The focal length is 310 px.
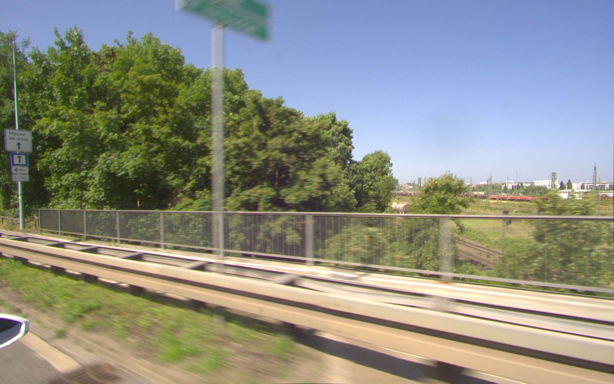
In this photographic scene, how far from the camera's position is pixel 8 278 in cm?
577

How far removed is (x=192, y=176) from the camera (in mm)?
12447

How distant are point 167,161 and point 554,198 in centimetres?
1837

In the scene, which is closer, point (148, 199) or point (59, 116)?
point (59, 116)

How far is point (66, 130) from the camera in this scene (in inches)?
456

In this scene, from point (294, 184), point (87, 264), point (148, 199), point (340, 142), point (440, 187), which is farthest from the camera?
point (340, 142)

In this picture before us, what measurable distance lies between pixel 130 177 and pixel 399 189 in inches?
2045

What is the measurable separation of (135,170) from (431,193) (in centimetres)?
2941

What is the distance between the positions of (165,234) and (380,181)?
55553mm

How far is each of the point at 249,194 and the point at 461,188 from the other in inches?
1095

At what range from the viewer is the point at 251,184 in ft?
40.2

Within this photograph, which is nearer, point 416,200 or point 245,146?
point 245,146

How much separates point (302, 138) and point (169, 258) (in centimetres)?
697

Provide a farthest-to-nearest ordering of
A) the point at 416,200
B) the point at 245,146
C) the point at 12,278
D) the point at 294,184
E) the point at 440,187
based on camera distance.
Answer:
the point at 416,200 → the point at 440,187 → the point at 294,184 → the point at 245,146 → the point at 12,278

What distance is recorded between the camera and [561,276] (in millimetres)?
15666

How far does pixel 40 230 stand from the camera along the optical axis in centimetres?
1424

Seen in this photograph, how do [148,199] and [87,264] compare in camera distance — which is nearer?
[87,264]

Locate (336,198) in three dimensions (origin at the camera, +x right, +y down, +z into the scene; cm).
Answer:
(222, 3, 2351)

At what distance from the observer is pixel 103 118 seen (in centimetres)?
1106

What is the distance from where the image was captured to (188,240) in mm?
9492

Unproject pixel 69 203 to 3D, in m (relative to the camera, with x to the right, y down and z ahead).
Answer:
(-10.96, 0.24, 14.47)

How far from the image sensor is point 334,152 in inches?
1744

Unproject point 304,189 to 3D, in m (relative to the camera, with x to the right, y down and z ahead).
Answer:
(-0.11, -0.28, 11.12)
